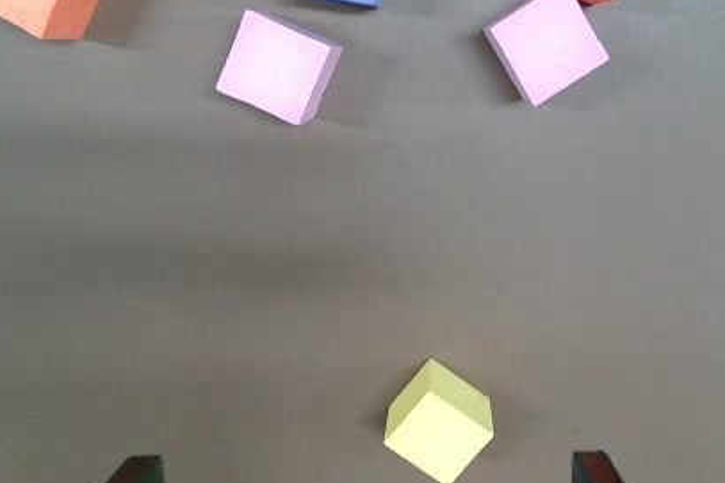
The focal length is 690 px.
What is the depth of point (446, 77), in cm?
52.6
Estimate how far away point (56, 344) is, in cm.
58.6
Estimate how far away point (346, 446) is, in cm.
60.1
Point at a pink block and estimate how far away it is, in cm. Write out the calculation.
Position in the image: (547, 49)
Endpoints: (523, 4), (571, 83)
Size in pixels = √((571 − 523)² + (83 − 4)²) = 92 px
True size ≈ 6.1 cm
Depth = focal length × true size ÷ size in pixels = 690 × 6.1 ÷ 92 = 45.8 cm
